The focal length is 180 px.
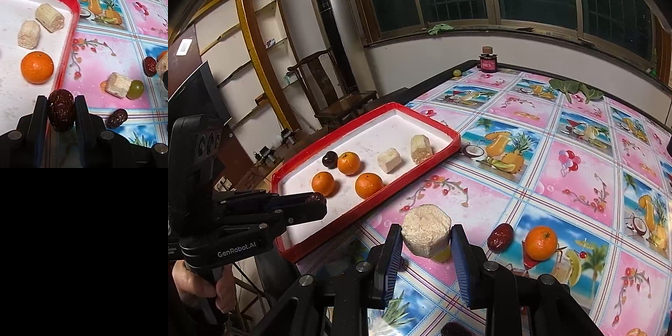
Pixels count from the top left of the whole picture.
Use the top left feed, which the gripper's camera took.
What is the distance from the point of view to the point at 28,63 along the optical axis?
6.97 inches

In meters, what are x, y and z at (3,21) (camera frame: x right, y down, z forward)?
(-0.116, -0.088, 0.230)

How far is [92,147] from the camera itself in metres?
0.082

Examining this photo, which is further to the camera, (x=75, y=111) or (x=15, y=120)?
(x=15, y=120)

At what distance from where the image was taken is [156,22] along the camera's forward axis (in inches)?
14.22

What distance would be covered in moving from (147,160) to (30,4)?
28.3 cm

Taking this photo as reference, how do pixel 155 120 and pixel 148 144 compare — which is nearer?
pixel 148 144

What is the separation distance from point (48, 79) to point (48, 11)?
4.08 inches

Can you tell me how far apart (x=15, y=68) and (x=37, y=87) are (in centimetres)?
3.5

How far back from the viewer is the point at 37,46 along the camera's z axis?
0.744 ft

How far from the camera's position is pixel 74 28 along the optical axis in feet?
0.760

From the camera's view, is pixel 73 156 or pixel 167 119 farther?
pixel 167 119

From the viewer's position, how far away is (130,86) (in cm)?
21.6

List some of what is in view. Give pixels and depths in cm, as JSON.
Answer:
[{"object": "green grape", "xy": [135, 89], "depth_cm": 21.6}, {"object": "beige chunk", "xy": [117, 85], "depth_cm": 21.1}, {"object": "dark red date", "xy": [61, 110], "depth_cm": 11.6}]

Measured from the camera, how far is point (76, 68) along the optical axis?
9.24 inches

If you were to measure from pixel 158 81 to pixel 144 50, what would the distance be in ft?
0.206

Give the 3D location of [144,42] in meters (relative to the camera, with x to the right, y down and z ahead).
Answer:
(0.110, -0.071, 0.306)

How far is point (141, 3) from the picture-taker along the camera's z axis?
0.384 m
